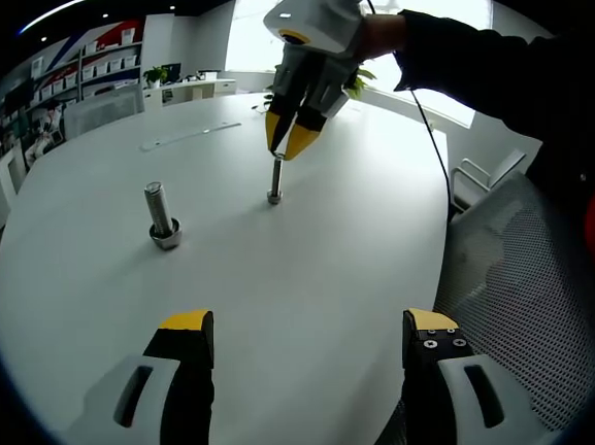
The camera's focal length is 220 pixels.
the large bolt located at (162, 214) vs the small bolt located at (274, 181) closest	the large bolt
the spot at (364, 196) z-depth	34.1 cm
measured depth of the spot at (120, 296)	14.3 cm
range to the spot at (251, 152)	42.0 cm
